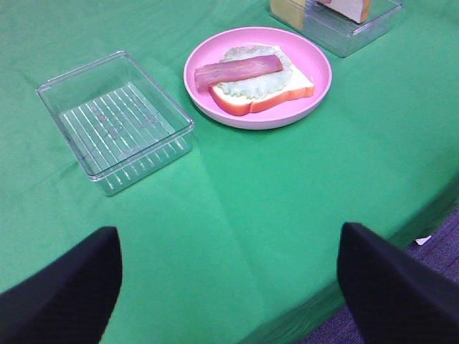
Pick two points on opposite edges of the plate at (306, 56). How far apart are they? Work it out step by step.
Real span ≈ 20.8 cm
Opposite edges: (183, 78), (331, 78)
Apparent span = 331 - 183 = 148 px
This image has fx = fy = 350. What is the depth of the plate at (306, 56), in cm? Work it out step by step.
Depth = focal length · real span / apparent span = 350 · 20.8 / 148 = 49.2 cm
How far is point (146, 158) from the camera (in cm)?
41.8
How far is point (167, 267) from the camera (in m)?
0.366
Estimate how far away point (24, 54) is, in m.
0.606
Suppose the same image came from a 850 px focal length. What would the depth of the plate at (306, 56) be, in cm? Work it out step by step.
Depth = focal length · real span / apparent span = 850 · 20.8 / 148 = 119.5 cm
